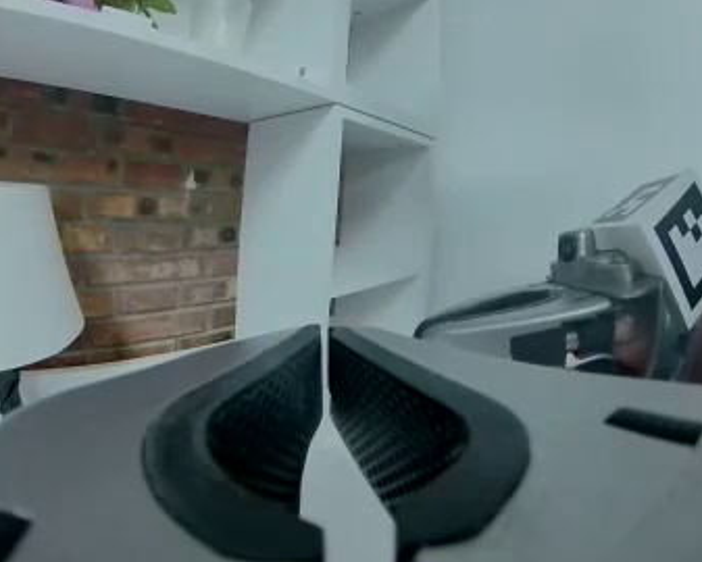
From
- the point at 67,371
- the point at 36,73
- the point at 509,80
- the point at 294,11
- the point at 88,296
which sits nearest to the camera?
the point at 36,73

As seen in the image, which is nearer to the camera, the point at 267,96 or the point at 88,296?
the point at 267,96

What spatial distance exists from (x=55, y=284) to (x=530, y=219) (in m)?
0.810

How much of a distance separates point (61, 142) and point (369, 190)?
0.585 meters

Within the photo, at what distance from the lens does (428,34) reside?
19.64 inches

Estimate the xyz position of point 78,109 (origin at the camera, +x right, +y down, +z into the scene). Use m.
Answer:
(-0.429, -0.238, 0.332)

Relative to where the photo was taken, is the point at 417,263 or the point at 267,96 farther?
the point at 417,263

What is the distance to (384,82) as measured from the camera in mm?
583

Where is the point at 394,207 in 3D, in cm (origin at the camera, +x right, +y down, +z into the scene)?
(9.1, -14.6, 62.7)

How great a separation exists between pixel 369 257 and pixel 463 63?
531mm

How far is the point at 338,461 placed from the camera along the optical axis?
0.470 meters

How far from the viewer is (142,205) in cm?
46.7

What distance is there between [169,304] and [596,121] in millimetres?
923

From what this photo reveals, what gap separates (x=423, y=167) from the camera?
1.878ft

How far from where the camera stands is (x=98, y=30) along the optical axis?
14.5cm

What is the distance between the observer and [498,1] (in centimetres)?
53.0

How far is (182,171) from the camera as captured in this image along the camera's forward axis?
1.643 feet

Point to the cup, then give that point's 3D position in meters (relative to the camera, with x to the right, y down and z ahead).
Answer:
(219, 17), at (-0.144, -0.282, 0.244)
